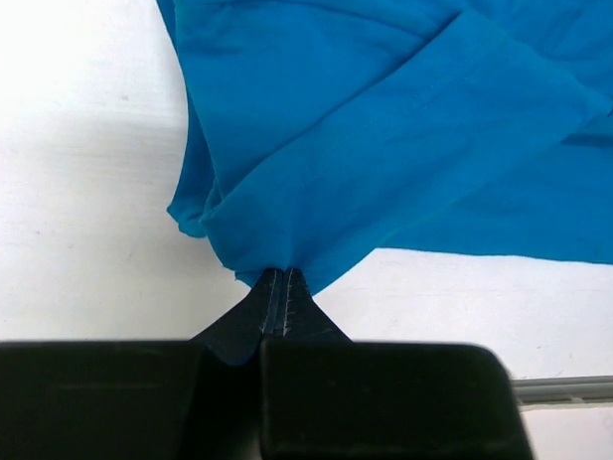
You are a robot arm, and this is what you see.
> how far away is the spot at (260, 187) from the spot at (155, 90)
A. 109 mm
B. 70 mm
B.
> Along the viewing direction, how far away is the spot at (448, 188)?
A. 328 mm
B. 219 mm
B.
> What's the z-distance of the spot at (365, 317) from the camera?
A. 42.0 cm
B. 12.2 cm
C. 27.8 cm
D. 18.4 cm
C.
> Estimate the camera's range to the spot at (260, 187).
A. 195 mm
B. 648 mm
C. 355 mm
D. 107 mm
A.
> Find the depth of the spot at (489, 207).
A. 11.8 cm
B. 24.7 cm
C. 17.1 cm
B.
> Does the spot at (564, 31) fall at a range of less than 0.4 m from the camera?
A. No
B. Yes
B.
